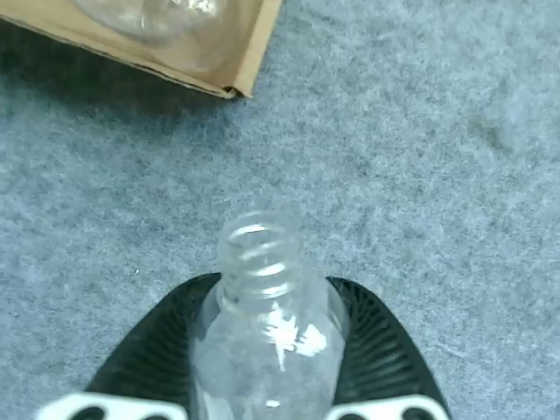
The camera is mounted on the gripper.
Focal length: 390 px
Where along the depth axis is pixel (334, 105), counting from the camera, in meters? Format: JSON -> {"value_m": 0.175}
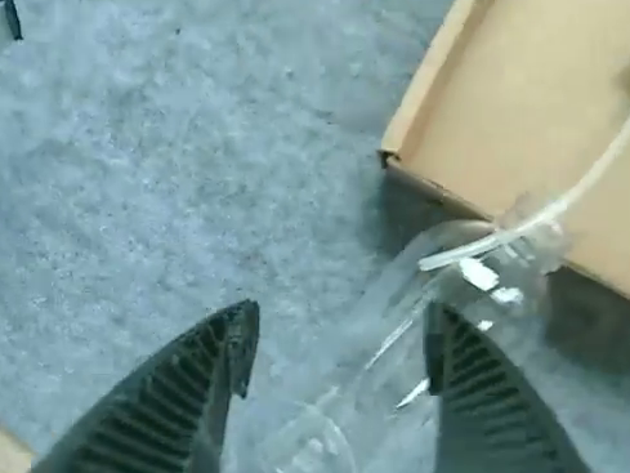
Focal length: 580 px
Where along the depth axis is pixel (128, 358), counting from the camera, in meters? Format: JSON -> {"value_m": 0.214}
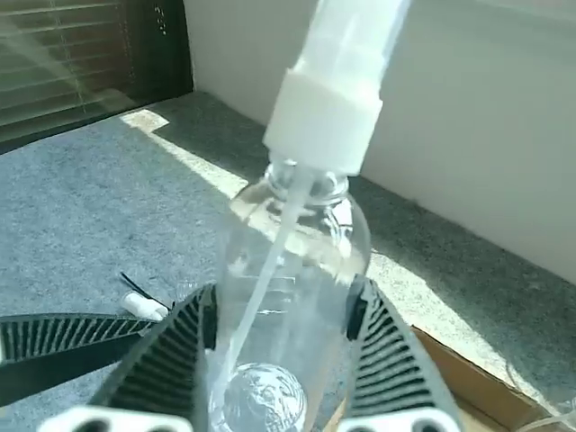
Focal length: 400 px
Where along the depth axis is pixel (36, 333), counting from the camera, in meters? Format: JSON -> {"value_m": 0.147}
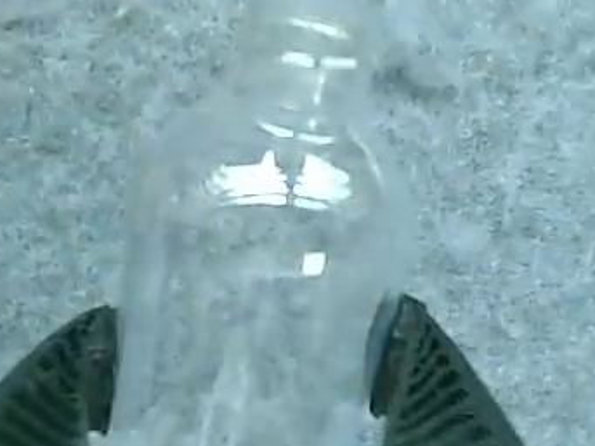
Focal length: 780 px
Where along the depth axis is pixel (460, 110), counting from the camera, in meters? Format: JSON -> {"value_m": 0.195}
